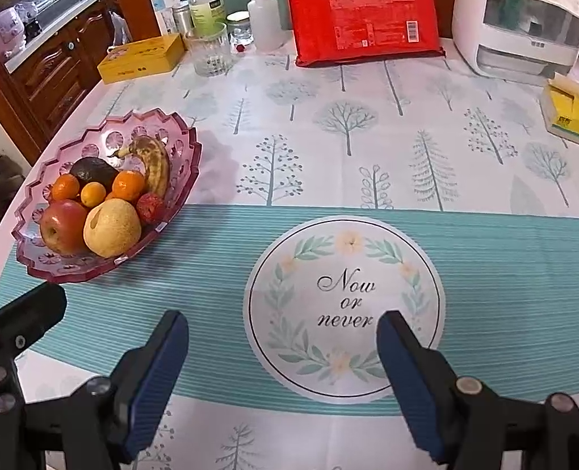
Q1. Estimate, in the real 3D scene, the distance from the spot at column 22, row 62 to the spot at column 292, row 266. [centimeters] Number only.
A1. 147.1

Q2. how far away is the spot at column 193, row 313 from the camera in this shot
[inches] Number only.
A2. 13.6

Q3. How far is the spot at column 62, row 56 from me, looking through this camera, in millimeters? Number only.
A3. 1224

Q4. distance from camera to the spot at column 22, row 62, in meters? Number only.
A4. 0.987

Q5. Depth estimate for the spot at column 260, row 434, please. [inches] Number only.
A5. 10.8

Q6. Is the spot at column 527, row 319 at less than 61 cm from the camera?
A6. Yes

